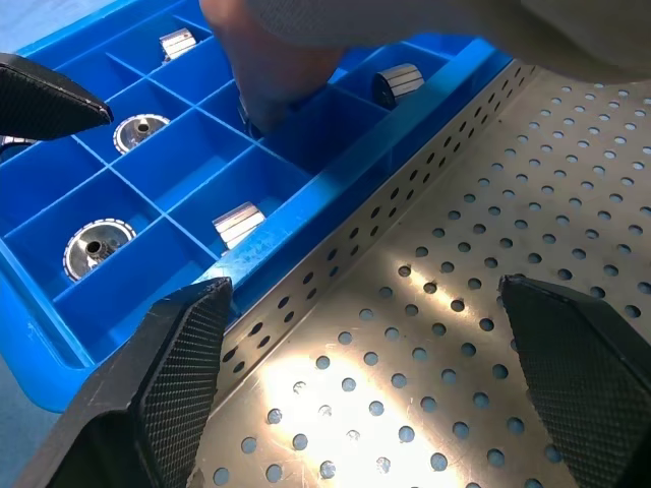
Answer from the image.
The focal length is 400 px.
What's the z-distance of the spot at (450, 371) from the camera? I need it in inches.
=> Roughly 7.5 in.
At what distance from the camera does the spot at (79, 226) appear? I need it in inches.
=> It's roughly 8.3 in from the lens.
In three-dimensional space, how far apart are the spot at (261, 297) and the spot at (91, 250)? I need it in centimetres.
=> 10.2 cm
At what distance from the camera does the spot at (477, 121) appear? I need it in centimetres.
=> Depth: 25.9 cm.
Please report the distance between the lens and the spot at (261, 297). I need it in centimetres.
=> I'd estimate 16.7 cm.
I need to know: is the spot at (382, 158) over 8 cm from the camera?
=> yes
